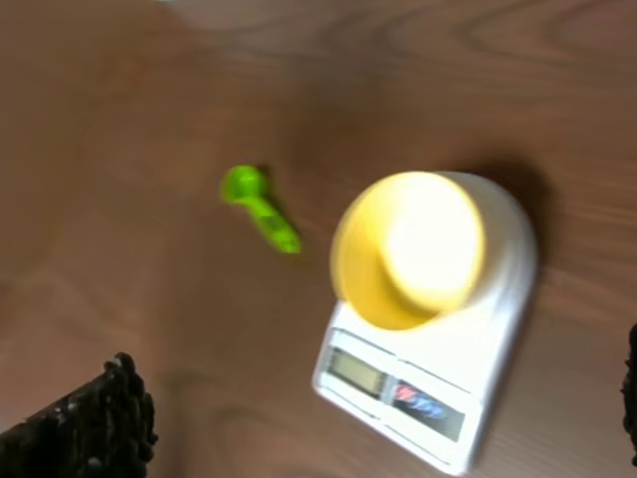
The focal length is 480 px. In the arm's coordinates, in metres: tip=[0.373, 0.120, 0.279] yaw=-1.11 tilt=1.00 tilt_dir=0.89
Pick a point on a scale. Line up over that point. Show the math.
Scale: at (411, 379)
Where the gripper would land: (609, 433)
Offset right in the image ≈ -0.135 m
Offset up in the image ≈ 0.040 m
Image right, in the arm's axes = (cos(yaw), sin(yaw)) = (cos(-1.11), sin(-1.11)) = (0.445, -0.896)
Image up, in the arm's axes = (-sin(yaw), cos(yaw)) = (0.896, 0.445)
Move = offset right × image right + offset up × image up = -0.135 × (0.445, -0.896) + 0.040 × (0.896, 0.445) = (-0.024, 0.139) m
Target = tip + move = (0.373, 0.120) + (-0.024, 0.139) = (0.349, 0.259) m
Length of the move = √((-0.024)² + 0.139²) = 0.141 m
Lined up to begin with (within 0.02 m)? 0.141 ≥ 0.02, so no
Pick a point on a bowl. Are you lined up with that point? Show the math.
Bowl: at (408, 252)
Where the gripper would land: (609, 433)
Offset right in the image ≈ -0.119 m
Offset up in the image ≈ 0.135 m
Image right, in the arm's axes = (cos(yaw), sin(yaw)) = (cos(-1.11), sin(-1.11)) = (0.445, -0.896)
Image up, in the arm's axes = (-sin(yaw), cos(yaw)) = (0.896, 0.445)
Move = offset right × image right + offset up × image up = -0.119 × (0.445, -0.896) + 0.135 × (0.896, 0.445) = (0.068, 0.167) m
Target = tip + move = (0.373, 0.120) + (0.068, 0.167) = (0.441, 0.287) m
Length of the move = √(0.068² + 0.167²) = 0.180 m
Lined up (within 0.02 m)? 0.180 ≥ 0.02, so no
